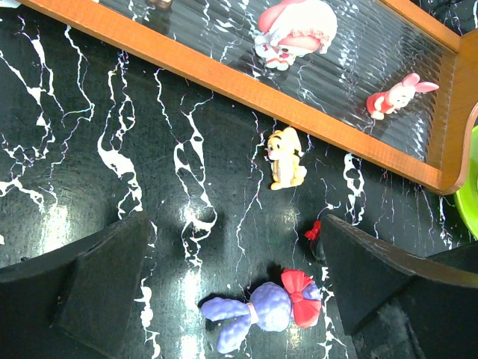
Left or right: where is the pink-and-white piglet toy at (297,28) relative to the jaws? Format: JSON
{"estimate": "right"}

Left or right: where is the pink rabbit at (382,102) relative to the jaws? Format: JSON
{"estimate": "right"}

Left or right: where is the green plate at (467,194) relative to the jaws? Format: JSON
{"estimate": "right"}

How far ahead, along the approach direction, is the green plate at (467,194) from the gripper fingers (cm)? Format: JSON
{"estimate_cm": 13}

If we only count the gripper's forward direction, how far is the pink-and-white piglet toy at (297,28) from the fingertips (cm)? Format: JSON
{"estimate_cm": 12}

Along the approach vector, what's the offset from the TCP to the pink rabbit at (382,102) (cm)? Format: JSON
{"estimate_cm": 14}

